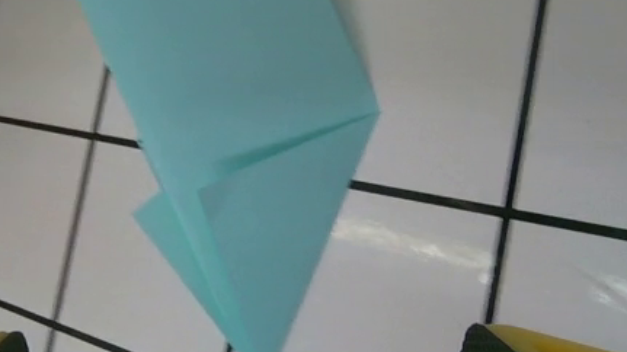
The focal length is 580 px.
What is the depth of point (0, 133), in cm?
33.3
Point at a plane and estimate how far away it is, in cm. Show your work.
Position in the image: (233, 127)
Edges: (153, 174), (374, 95)
Size in pixels = sqrt((374 - 153)^2 + (174 - 95)^2) = 235 px
Real size ≈ 9.8 cm
Depth = focal length * real size / size in pixels = 580 * 9.8 / 235 = 24.2 cm
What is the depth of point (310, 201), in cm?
23.9
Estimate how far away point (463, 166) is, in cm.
22.2
